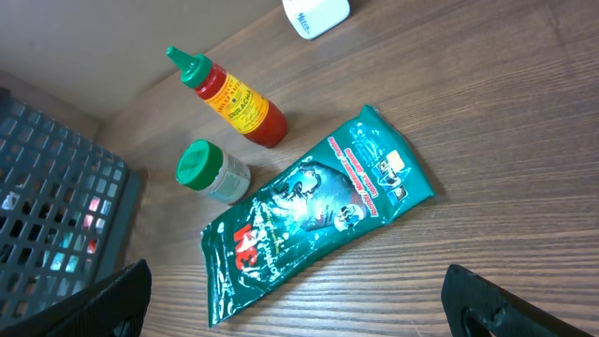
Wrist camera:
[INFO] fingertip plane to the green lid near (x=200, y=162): 28 centimetres
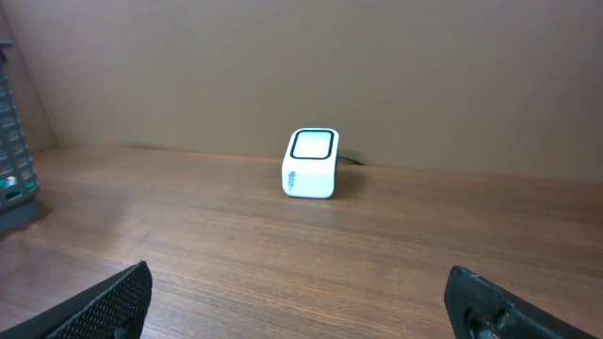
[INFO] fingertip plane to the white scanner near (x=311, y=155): 42 centimetres
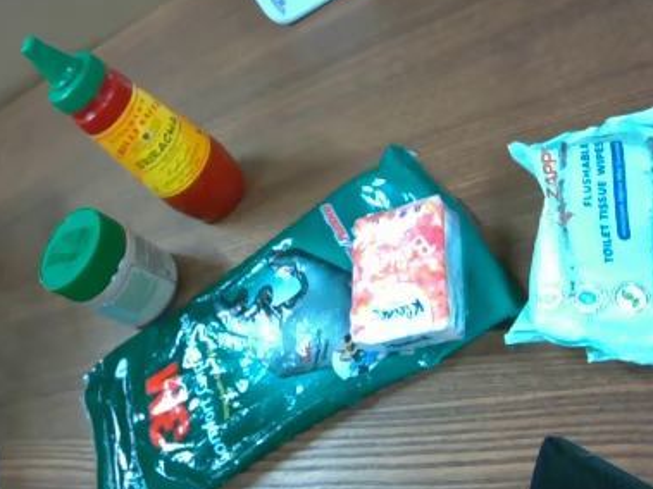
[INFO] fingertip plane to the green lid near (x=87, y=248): 28 centimetres
